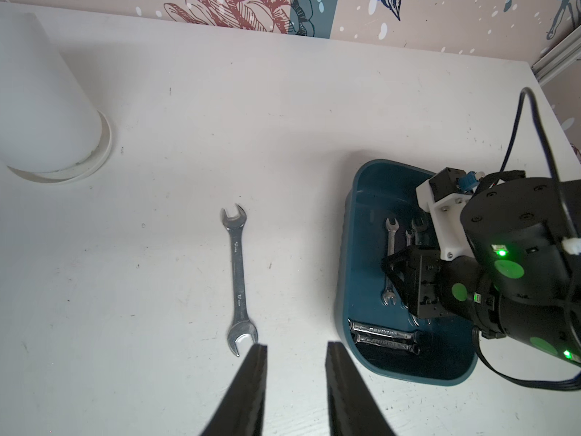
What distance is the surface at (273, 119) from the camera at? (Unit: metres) 0.406 m, roughly.
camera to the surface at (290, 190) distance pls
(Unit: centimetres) Depth: 36.9 cm.
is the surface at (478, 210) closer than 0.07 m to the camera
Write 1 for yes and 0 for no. 0
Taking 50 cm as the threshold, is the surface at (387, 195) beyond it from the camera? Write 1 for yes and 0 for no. 0
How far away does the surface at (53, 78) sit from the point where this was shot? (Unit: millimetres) Close to 238 mm.
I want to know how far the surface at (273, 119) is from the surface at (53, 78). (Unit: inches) Roughly 10.3 in in a straight line.
